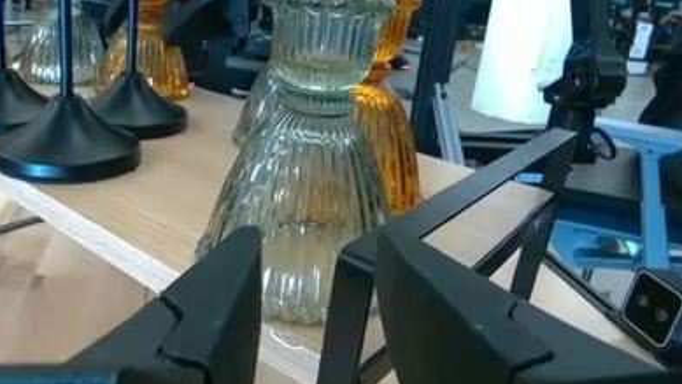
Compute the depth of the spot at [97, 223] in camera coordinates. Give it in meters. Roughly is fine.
0.20
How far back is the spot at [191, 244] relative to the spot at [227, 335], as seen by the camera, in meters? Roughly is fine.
0.13
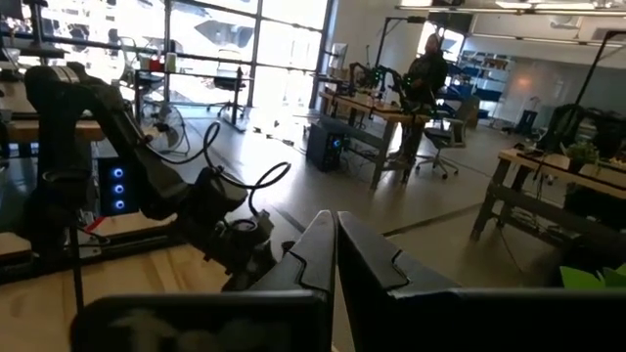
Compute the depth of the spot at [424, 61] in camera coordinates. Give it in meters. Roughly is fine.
3.53
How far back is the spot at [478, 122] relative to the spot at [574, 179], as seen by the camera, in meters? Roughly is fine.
3.12
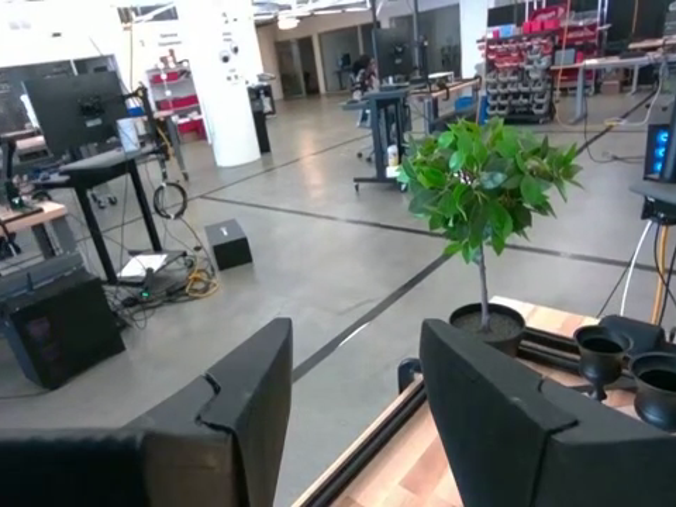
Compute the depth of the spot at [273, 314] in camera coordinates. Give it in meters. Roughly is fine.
2.74
